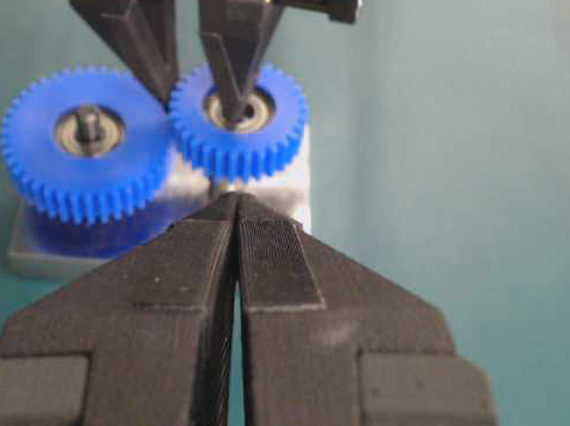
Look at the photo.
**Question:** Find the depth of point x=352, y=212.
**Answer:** It's roughly 37.7 centimeters from the lens.

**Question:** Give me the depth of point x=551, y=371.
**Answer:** About 34.1 centimeters from the camera.

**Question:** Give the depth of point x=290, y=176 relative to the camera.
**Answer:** It's about 36.2 centimeters away.

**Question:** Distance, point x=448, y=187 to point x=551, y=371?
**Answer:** Estimated: 10.5 centimeters.

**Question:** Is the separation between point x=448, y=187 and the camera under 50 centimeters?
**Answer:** Yes

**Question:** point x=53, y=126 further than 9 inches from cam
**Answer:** Yes

